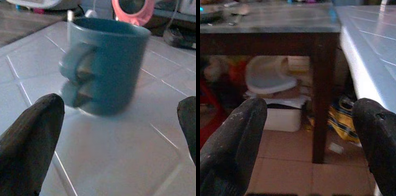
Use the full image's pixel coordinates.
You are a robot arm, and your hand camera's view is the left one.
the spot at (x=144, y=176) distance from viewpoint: 0.13 m
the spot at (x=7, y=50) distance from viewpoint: 0.33 m
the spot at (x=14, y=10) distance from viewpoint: 0.64 m
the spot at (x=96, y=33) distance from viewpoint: 0.14 m
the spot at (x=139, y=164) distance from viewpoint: 0.14 m
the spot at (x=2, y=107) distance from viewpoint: 0.19 m
